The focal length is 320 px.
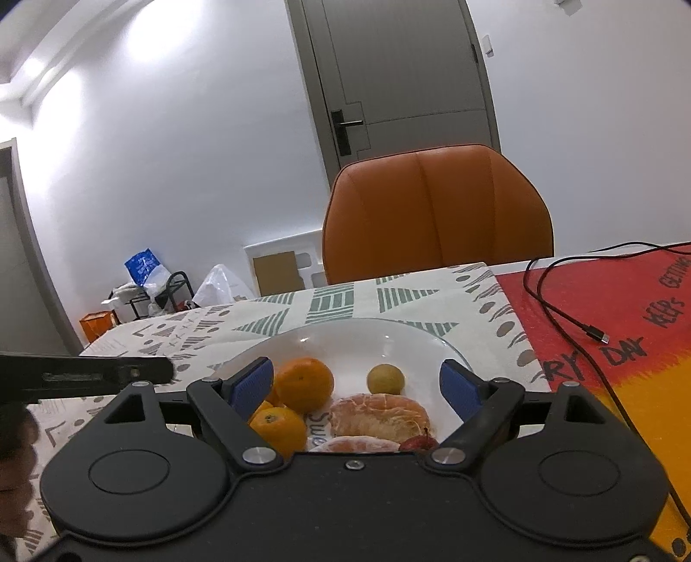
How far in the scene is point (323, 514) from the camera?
4.2cm

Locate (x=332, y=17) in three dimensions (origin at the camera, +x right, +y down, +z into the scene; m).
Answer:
(-0.114, -1.327, 1.186)

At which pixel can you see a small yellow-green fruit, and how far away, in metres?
(385,378), 0.218 metres

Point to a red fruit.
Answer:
(418, 443)

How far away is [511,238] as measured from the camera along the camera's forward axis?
600mm

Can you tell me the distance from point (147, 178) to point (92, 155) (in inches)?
22.47

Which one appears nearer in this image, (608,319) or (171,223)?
(608,319)

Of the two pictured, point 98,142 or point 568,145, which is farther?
point 98,142

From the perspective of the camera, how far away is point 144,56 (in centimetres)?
124.6

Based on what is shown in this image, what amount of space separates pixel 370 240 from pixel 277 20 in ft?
4.767

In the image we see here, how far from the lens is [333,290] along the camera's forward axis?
436 millimetres

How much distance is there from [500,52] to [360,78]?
2.202 feet

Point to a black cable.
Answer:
[557, 311]

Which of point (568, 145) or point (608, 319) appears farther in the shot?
point (568, 145)

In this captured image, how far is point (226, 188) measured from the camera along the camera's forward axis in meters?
1.579

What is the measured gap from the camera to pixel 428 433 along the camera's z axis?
0.574ft

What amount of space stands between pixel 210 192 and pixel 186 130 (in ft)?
1.284

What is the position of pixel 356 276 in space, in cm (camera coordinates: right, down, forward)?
(0.3, -1.7, 59.8)

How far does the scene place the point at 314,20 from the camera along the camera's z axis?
3.923ft

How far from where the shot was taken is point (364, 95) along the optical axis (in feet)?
4.443

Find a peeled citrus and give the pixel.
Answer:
(380, 415)
